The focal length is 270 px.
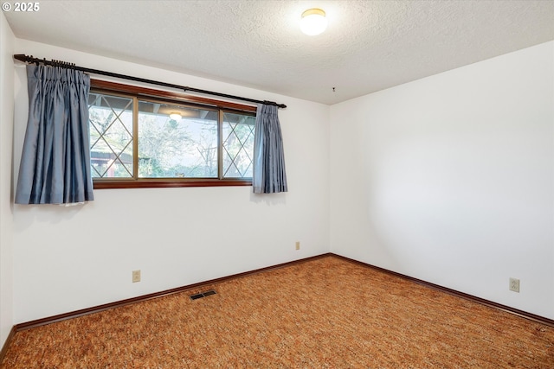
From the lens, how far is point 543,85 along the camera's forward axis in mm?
2309

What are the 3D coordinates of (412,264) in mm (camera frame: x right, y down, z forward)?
(1641, 965, 3250)

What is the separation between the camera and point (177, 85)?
9.36 feet

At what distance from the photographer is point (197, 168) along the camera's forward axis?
314cm

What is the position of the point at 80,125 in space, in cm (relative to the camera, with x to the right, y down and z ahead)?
(-170, -51, 233)

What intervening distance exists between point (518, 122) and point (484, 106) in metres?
0.32

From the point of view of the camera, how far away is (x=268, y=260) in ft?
12.0

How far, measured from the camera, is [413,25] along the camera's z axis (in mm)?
2023

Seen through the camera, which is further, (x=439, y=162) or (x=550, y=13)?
(x=439, y=162)

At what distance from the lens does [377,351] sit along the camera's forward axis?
193cm

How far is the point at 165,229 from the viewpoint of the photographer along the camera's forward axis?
112 inches

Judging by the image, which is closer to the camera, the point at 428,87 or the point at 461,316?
the point at 461,316

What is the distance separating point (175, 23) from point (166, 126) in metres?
1.17

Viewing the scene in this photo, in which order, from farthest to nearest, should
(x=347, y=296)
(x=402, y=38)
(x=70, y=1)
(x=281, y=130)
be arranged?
(x=281, y=130), (x=347, y=296), (x=402, y=38), (x=70, y=1)

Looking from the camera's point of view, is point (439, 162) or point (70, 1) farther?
point (439, 162)

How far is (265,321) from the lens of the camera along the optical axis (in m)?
2.34

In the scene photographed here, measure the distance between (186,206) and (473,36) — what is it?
308cm

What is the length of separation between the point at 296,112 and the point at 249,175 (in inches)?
47.2

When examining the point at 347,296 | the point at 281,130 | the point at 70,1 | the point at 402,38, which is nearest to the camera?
the point at 70,1

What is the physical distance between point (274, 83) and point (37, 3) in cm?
217

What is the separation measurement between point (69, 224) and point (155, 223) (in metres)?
0.71

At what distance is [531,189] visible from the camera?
2.38m

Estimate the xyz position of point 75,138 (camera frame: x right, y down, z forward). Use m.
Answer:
(-1.71, -0.39, 2.28)
